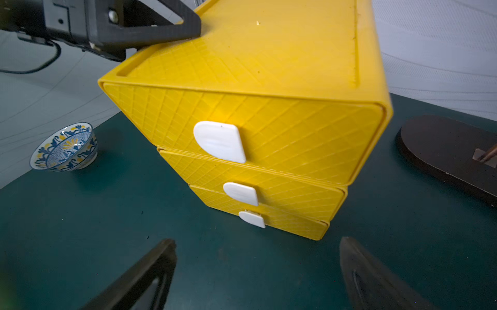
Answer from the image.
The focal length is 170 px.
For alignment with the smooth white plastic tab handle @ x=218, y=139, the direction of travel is left.
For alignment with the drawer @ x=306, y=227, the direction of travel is right.
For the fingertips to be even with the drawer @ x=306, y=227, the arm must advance 9.7 cm.
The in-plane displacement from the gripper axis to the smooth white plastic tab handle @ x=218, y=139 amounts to 2.9 cm to the left and 3.9 cm up.
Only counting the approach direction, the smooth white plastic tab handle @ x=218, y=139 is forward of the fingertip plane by 5.6 cm.
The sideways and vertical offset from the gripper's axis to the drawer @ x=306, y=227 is 6.5 cm to the right and 9.1 cm down.
